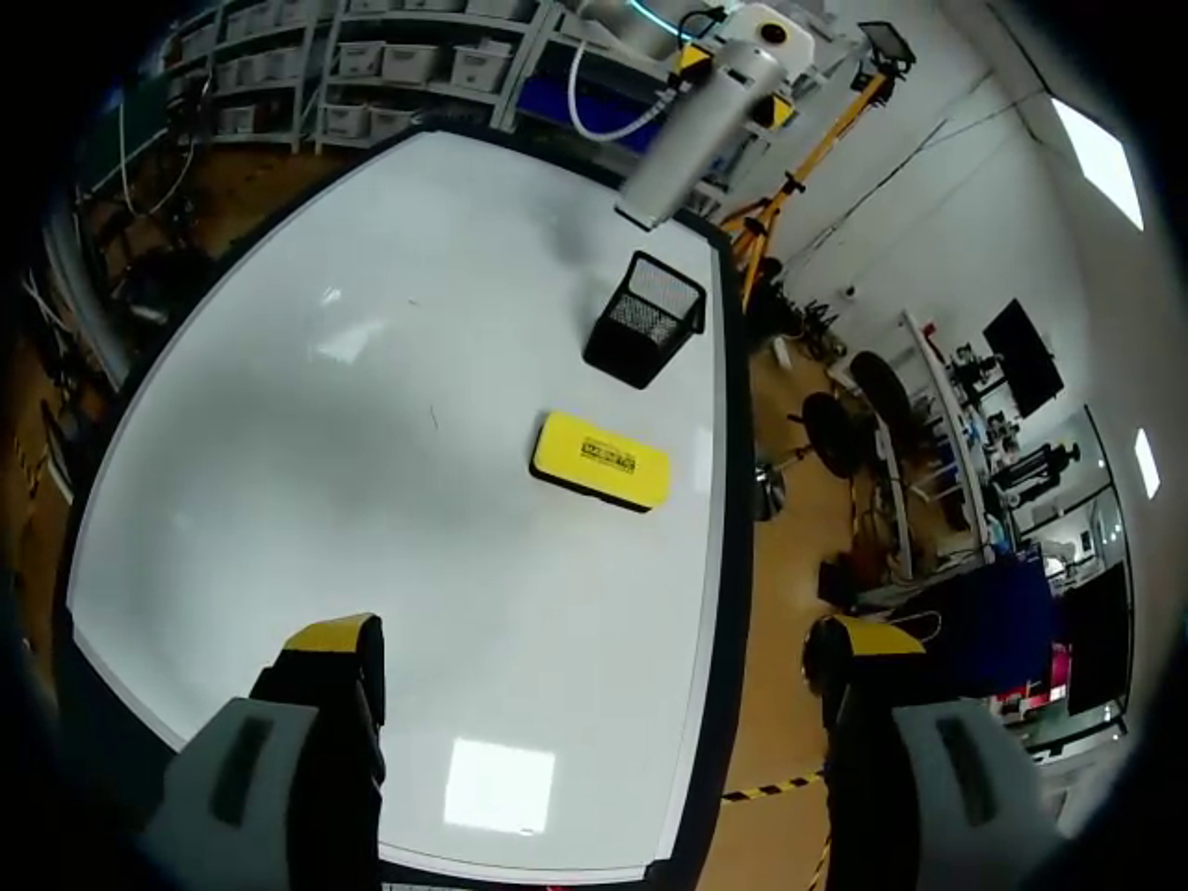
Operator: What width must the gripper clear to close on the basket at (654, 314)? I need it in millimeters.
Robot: 71 mm
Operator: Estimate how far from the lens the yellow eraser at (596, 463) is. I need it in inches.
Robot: 11.8 in
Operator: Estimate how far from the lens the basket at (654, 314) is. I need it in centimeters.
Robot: 30.3 cm
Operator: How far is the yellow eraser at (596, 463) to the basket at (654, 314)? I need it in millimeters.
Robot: 129 mm
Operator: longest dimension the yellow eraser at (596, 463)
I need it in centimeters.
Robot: 11.0 cm
